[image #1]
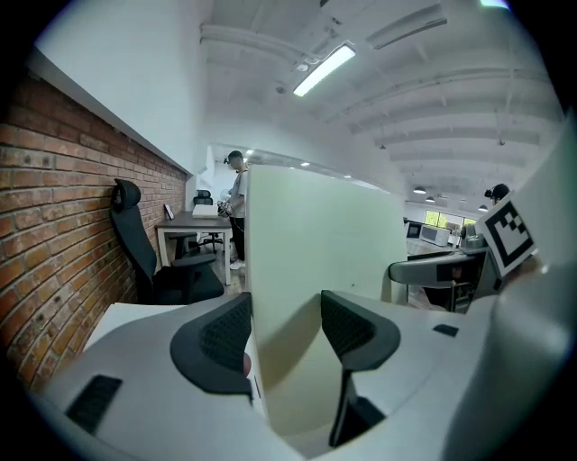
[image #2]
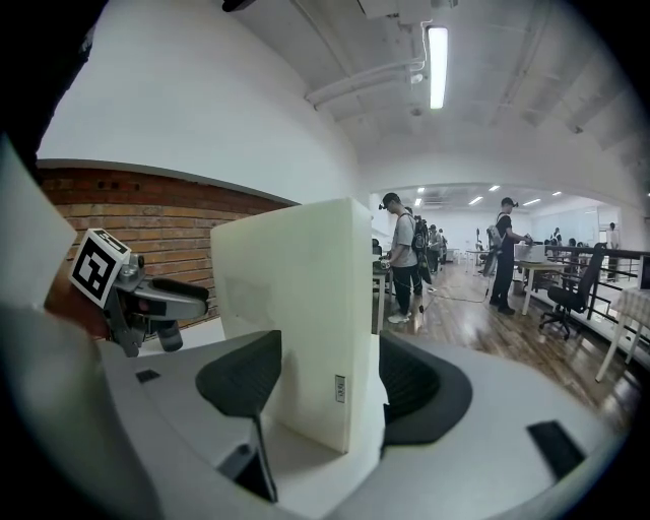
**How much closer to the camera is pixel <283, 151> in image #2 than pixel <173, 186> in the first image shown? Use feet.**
1.4 ft

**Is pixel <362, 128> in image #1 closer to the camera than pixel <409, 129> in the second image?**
No

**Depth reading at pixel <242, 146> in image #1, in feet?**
8.5 ft

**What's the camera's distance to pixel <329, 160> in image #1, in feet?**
11.9 ft

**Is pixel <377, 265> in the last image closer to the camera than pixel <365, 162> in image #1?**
Yes

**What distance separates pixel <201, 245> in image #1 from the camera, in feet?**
8.4 ft

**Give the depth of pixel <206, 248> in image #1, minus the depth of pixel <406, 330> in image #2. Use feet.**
2.8 ft

